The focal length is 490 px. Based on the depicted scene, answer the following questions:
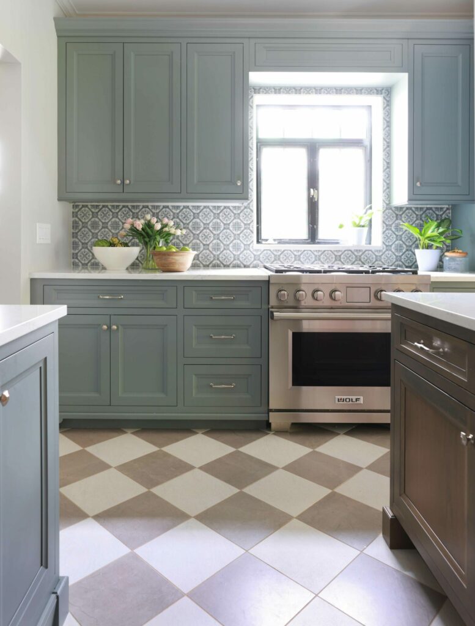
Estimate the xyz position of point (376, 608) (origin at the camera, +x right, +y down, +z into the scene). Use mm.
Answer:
(402, 852, 1402)

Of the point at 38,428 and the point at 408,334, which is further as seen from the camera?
the point at 408,334

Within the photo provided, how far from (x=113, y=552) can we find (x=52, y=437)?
61cm

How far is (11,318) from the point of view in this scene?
1.11 m

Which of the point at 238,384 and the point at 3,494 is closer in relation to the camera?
the point at 3,494

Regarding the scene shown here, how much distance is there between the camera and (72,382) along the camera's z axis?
9.34ft

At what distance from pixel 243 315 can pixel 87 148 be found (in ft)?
4.79

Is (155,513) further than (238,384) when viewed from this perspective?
No

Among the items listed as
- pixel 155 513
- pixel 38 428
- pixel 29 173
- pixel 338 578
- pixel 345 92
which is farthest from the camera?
pixel 345 92

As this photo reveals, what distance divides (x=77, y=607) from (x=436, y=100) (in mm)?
3265

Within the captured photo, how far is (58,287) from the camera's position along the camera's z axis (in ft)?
9.14

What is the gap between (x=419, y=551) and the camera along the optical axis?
1472 millimetres

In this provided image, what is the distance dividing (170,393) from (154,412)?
0.15 metres

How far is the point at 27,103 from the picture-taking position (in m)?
2.64

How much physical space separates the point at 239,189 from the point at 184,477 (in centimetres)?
177

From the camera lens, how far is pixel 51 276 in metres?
2.75

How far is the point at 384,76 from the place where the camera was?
125 inches

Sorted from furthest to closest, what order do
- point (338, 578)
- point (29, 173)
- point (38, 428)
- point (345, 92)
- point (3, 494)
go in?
point (345, 92) → point (29, 173) → point (338, 578) → point (38, 428) → point (3, 494)

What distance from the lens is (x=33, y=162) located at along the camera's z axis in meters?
2.74

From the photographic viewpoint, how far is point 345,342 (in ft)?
9.18

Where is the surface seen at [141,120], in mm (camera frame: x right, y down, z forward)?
(-600, -1203, 3043)

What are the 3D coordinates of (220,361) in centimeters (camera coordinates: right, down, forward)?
(-10, 28, 283)

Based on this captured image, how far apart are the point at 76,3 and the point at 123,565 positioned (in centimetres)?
330
